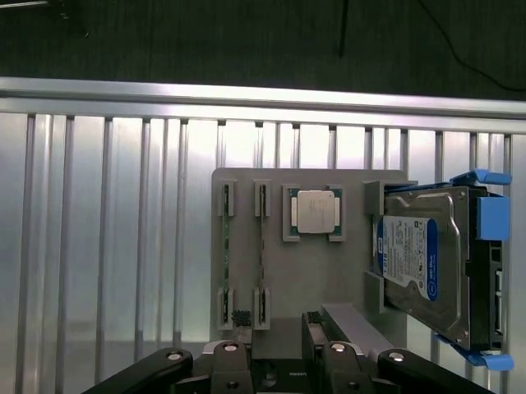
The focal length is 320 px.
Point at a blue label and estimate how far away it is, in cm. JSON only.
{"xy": [431, 225], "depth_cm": 23.0}
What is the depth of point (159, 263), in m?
0.338
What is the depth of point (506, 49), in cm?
127.9
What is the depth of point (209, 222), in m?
0.339
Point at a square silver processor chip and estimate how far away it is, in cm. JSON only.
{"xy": [316, 215], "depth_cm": 32.5}
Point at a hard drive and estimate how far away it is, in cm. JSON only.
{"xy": [440, 271], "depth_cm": 21.9}
